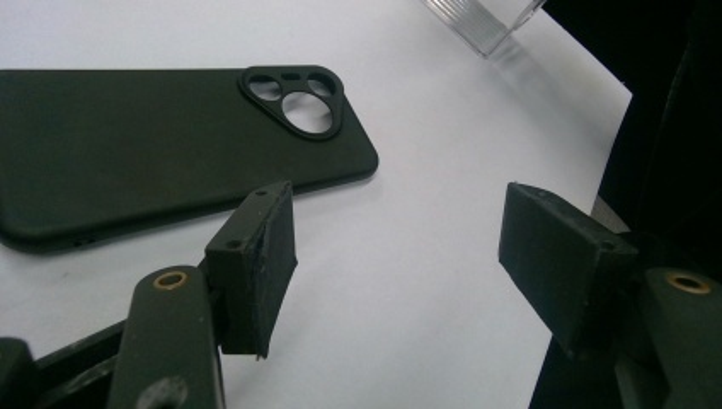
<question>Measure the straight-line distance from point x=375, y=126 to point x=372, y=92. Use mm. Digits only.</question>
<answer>31</answer>
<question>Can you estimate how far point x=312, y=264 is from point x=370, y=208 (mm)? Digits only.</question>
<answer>49</answer>
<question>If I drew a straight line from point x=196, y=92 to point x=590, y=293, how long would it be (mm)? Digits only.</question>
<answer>177</answer>
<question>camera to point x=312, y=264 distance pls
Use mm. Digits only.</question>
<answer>173</answer>
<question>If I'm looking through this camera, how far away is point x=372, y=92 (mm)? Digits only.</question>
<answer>253</answer>
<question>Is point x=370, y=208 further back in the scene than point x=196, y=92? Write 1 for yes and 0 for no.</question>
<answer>1</answer>
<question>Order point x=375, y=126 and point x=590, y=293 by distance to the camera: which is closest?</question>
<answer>point x=590, y=293</answer>
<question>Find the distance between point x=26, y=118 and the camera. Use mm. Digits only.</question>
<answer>138</answer>
